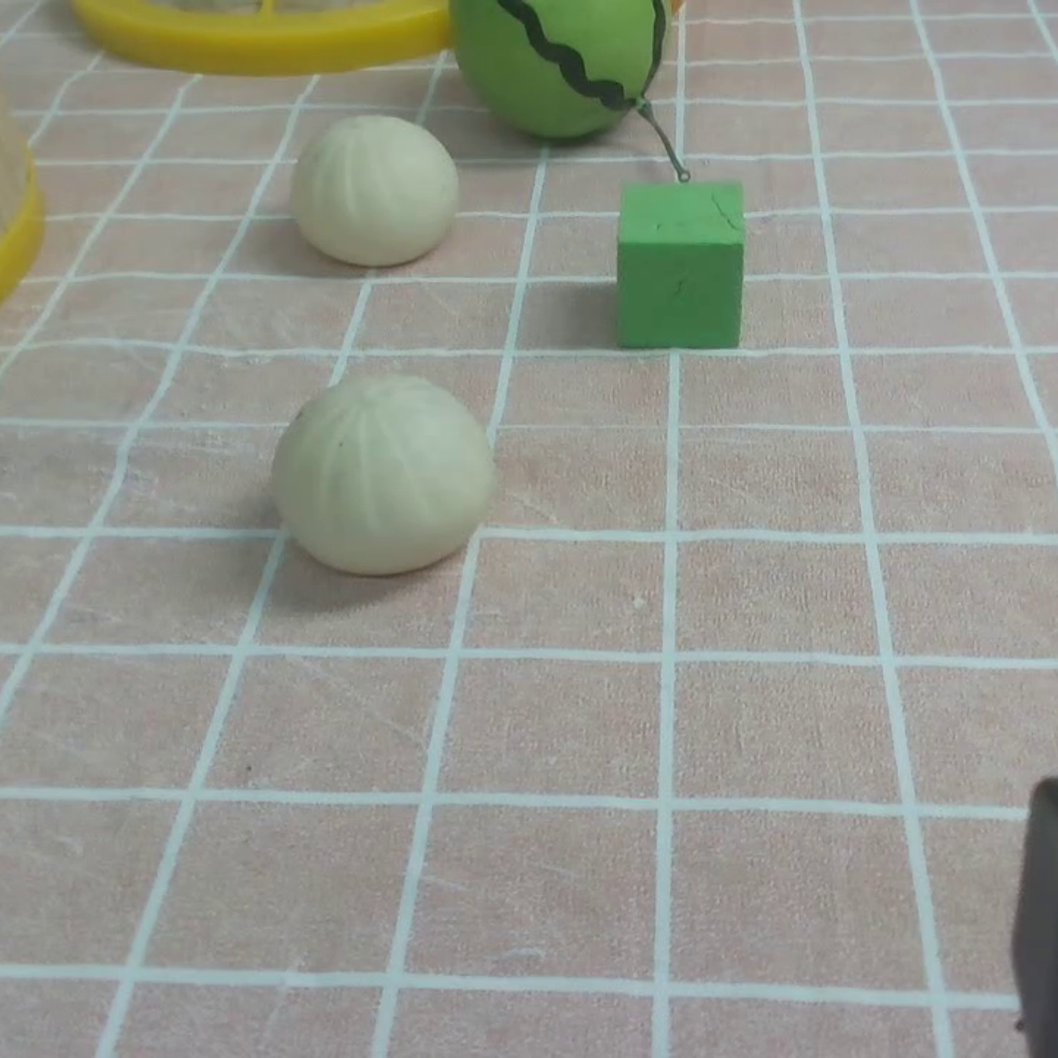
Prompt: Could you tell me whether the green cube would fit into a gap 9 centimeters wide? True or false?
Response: True.

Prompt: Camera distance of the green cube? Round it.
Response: Roughly 39 centimeters.

